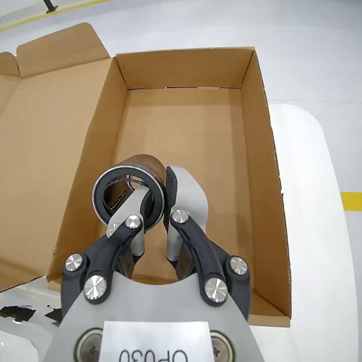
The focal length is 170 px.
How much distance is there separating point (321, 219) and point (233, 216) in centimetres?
11.3

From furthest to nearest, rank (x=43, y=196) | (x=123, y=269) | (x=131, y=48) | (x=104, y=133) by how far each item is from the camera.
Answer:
(x=131, y=48) → (x=104, y=133) → (x=43, y=196) → (x=123, y=269)

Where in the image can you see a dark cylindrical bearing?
(128, 191)

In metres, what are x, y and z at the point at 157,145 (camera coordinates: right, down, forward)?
(-0.039, -0.052, 0.259)

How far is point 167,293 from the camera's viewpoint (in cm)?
6.0

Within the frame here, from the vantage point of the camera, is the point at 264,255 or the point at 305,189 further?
the point at 305,189

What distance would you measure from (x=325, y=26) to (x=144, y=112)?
6.783ft

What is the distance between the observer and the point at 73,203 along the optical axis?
0.17 metres

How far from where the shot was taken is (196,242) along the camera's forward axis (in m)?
0.08

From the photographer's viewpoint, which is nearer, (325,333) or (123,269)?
(123,269)

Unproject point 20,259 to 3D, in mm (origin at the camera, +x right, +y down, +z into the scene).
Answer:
(-167, 83, 151)

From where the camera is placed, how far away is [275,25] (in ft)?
4.49

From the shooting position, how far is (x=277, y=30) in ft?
4.41

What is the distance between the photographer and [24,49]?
235 millimetres

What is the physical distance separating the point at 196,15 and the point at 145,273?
6.860 ft

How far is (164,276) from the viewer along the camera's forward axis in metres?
0.20

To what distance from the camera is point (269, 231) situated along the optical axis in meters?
0.17

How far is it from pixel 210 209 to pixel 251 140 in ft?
0.36
